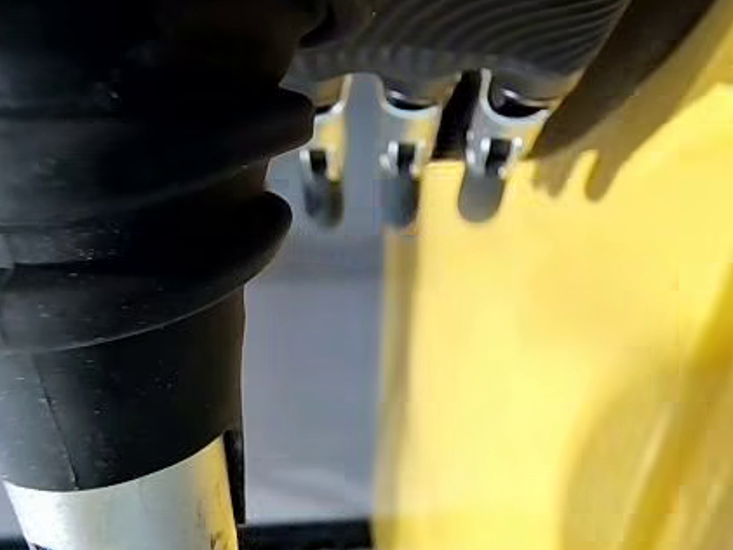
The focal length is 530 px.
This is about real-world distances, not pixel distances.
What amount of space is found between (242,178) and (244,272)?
0.01 metres

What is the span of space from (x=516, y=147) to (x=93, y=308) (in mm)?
112

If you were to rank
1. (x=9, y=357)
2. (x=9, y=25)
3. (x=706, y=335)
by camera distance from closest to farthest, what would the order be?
(x=9, y=25) < (x=9, y=357) < (x=706, y=335)

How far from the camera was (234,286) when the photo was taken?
0.07 meters

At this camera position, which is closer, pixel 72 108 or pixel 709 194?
pixel 72 108

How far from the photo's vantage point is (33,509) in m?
0.08

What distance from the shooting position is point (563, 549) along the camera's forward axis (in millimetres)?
155

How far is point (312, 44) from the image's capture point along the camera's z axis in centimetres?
7.4

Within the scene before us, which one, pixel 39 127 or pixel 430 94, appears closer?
pixel 39 127

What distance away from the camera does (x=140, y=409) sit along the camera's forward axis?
2.84 inches

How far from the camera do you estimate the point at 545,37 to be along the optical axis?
0.306 ft

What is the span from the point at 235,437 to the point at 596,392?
92 millimetres

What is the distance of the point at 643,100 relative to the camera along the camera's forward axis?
12.4 cm

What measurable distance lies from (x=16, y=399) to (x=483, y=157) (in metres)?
0.12

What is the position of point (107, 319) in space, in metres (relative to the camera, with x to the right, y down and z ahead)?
(-0.031, 0.005, 0.060)

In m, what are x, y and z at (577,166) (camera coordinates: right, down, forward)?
(0.056, -0.029, 0.144)

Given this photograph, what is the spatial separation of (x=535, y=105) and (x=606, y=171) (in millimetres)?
29

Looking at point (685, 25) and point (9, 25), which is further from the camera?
point (685, 25)

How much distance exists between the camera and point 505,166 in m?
0.14

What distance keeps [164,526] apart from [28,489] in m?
0.02

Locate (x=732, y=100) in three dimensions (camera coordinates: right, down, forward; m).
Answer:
(0.066, -0.032, 0.101)

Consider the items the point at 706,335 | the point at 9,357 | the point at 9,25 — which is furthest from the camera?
the point at 706,335

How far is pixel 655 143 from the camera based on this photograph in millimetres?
119
